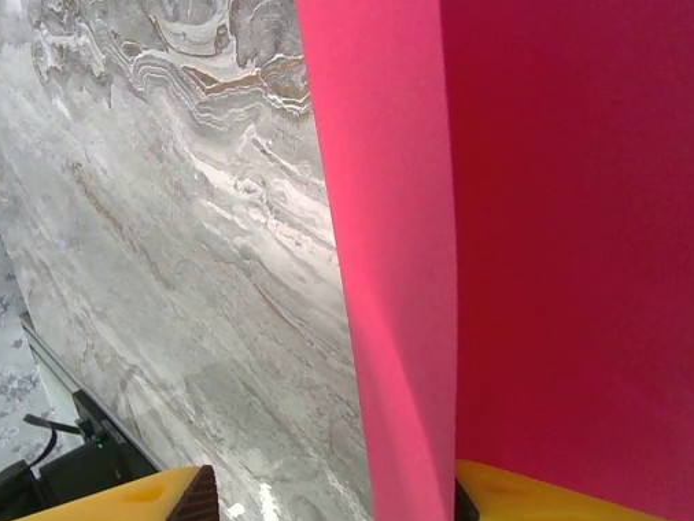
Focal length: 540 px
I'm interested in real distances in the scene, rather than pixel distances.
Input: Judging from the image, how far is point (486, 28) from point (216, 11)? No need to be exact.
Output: Estimated: 10 centimetres.
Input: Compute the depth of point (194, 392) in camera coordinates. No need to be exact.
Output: It's about 29 centimetres away.
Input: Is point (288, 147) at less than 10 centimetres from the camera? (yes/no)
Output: No
